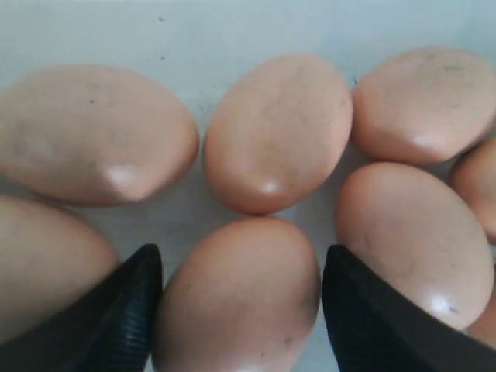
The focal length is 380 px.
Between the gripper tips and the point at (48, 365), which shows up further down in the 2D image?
the point at (48, 365)
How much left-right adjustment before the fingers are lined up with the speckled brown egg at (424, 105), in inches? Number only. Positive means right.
+2.2
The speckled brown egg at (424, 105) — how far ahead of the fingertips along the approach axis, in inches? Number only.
0.6
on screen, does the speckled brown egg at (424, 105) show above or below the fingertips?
above
